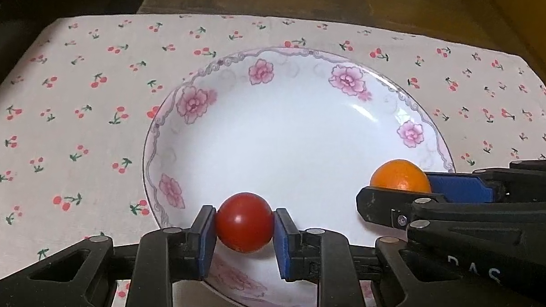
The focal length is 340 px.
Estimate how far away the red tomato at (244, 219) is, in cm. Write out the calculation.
Actual span ≈ 2.7 cm
Endpoints: (244, 192), (244, 252)
Span in pixels = 252 − 192 = 60 px
Distance = focal length × actual span / span in pixels = 340 × 2.7 / 60 = 15.3 cm
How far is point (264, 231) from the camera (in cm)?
14.2
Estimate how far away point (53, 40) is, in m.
0.289
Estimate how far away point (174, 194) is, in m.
0.175
